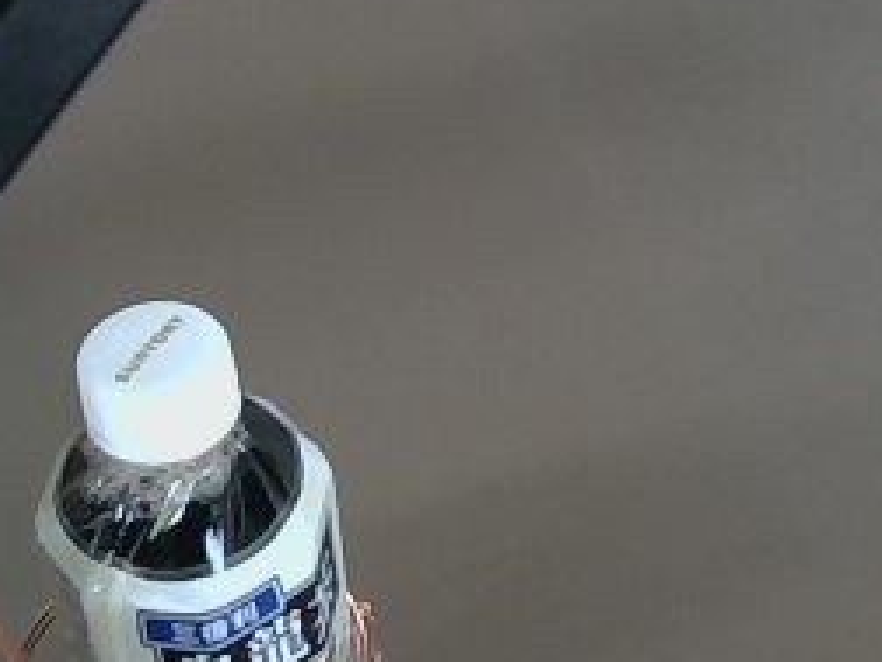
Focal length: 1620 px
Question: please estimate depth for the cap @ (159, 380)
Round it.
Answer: approx. 31 centimeters

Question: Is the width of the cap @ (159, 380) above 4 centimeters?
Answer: no

